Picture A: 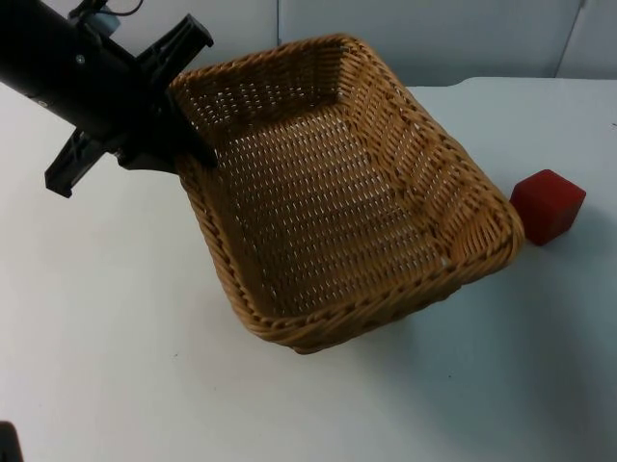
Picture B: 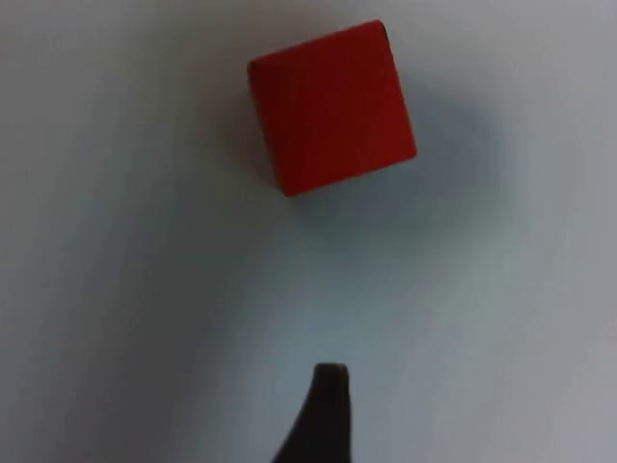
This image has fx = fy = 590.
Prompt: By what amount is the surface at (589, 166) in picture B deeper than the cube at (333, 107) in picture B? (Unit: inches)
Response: 2.4 inches.

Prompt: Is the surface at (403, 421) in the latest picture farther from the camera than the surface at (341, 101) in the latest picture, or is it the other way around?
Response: Looks like the surface at (403, 421) in the latest picture.

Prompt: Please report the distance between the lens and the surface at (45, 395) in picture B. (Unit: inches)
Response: Roughly 10.2 inches.

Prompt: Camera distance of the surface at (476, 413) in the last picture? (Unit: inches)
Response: 10.9 inches or so.

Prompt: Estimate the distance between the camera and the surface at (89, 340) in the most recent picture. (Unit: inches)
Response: Roughly 10.2 inches.

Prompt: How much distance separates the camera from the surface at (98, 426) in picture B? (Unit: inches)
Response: 10.3 inches.

